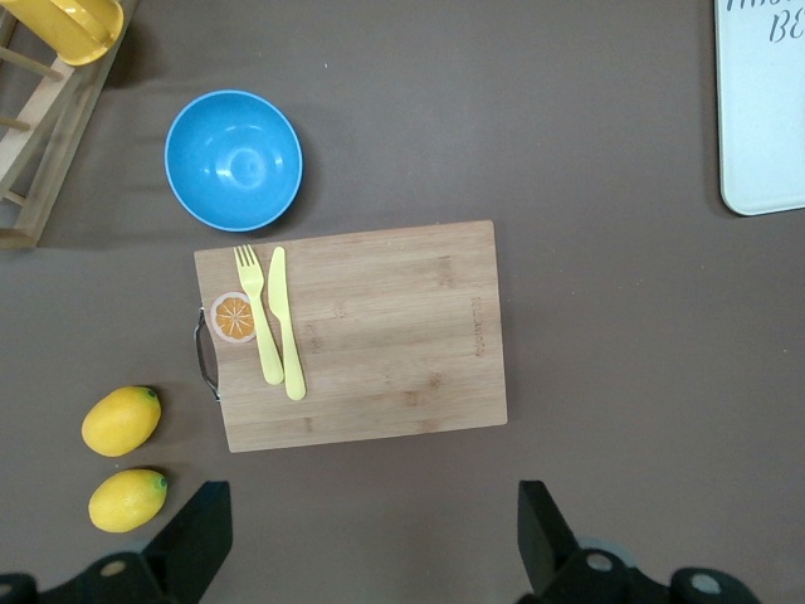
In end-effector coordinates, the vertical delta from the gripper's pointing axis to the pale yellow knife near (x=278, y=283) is 5.5 cm up.
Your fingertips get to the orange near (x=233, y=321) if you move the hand 18.2 cm to the left, 1.3 cm up and 37.7 cm forward.
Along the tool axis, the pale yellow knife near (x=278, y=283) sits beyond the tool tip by 37.6 cm.
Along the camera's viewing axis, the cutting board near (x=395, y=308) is 54.5 cm out.
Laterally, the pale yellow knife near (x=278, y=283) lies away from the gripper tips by 13.1 cm to the left.
